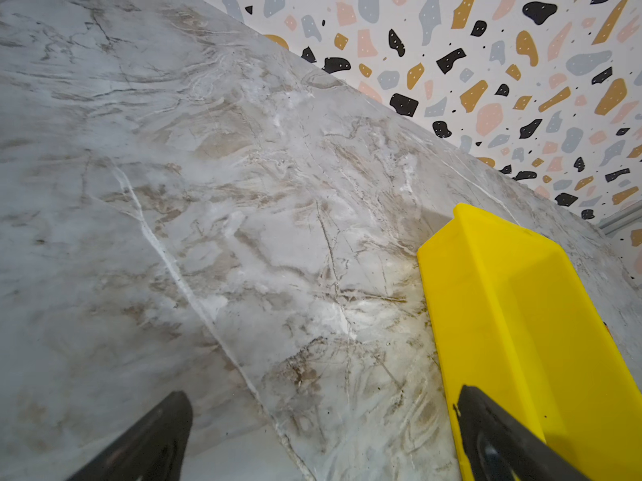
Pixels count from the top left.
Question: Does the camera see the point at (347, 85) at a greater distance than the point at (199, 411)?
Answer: yes

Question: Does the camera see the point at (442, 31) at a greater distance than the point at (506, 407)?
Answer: yes

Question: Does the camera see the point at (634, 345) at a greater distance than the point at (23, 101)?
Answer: yes

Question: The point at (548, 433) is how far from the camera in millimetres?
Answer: From the viewpoint of this photo, the point at (548, 433) is 269mm away.

